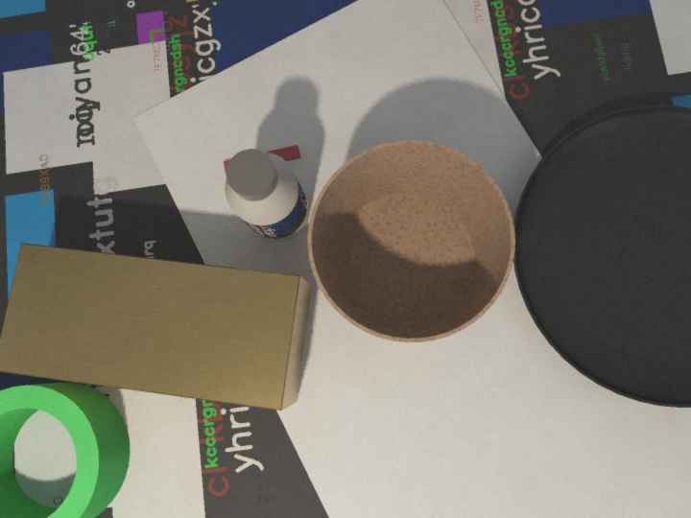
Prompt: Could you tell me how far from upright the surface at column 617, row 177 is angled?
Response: 90 deg

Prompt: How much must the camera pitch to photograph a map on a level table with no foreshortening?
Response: 10 deg

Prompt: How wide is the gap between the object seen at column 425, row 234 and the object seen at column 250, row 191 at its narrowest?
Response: 1.9 centimetres

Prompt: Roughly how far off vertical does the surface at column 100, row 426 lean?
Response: 0 deg

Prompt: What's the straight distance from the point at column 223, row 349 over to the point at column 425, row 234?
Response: 17.1 centimetres

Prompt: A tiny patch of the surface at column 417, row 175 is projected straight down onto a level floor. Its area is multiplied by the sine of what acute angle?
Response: 7 deg

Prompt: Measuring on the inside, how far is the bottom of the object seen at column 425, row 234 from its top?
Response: 8.1 centimetres

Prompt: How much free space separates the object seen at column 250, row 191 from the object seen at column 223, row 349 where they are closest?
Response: 3.1 centimetres

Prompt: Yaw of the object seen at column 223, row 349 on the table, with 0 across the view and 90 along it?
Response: 7 deg

